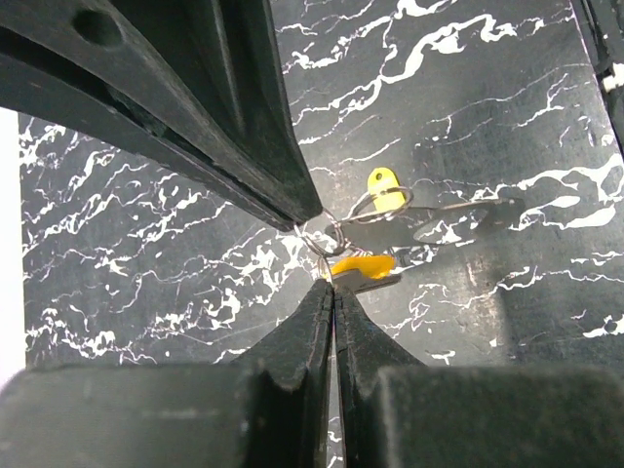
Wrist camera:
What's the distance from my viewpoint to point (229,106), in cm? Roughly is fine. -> 12 cm.
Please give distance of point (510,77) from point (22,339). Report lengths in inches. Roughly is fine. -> 26 in.
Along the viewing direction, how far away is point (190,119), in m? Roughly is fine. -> 0.11 m.
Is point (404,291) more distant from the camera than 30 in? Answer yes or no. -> No.
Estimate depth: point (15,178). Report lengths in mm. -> 649 mm.
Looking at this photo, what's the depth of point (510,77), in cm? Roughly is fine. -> 27 cm.
